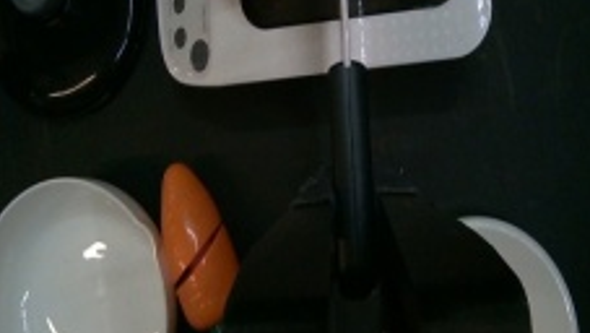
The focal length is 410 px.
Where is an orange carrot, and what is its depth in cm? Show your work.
Position in the image: (198, 238)
Edges: (164, 252), (227, 236)
Size in the image = √((227 - 164)² + (252 - 236)²) = 65 px
True size ≈ 3.3 cm
Distance from the camera = focal length × true size / size in the image = 410 × 3.3 / 65 = 20.8 cm
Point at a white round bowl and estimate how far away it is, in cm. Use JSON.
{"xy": [71, 313], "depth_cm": 23.2}
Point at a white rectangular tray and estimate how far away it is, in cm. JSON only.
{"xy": [323, 48], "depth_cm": 20.9}
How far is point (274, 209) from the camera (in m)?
0.231
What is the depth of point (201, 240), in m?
0.214
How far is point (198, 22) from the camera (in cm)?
21.5
